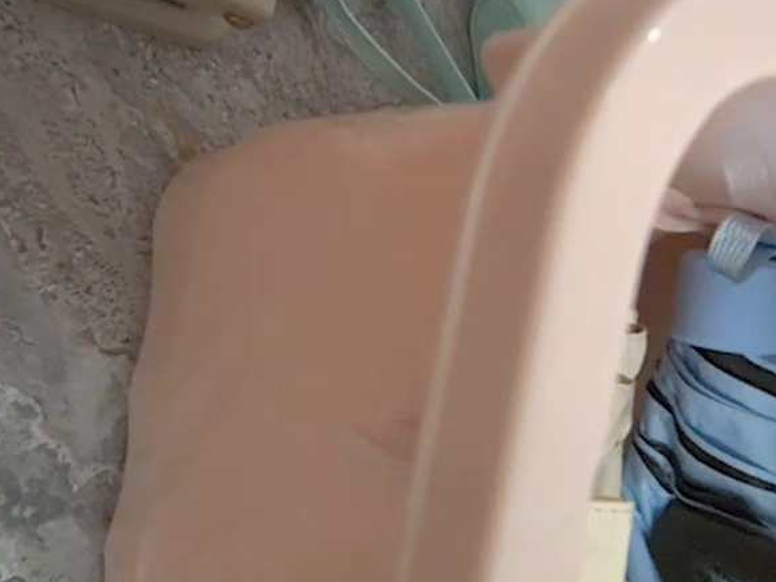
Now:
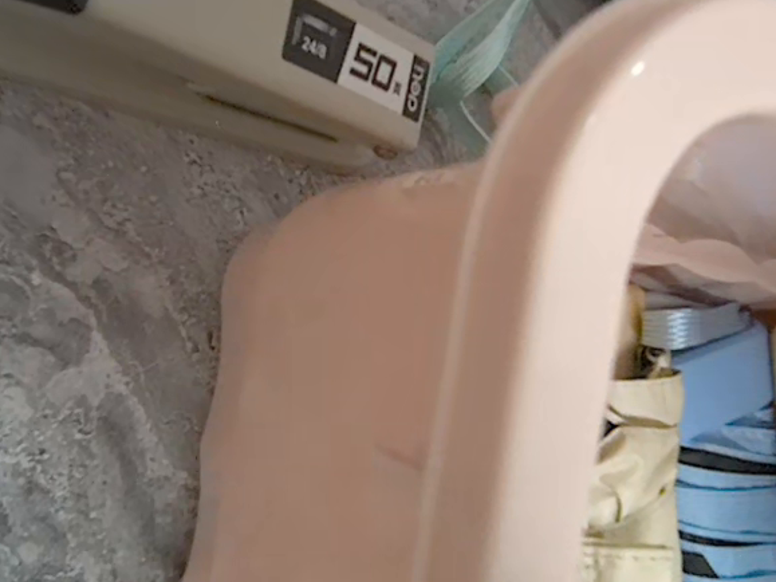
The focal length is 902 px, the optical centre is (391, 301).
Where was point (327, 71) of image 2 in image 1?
out of view
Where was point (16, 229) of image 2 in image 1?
out of view
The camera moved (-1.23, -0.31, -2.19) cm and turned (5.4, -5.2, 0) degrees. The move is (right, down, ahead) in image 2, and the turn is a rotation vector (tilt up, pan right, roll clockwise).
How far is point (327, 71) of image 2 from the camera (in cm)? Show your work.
In image 1: out of view, so can't triangulate
Depth ~ 18.2 cm
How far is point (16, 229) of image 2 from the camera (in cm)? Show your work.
In image 1: out of view, so can't triangulate
Depth ~ 19.2 cm
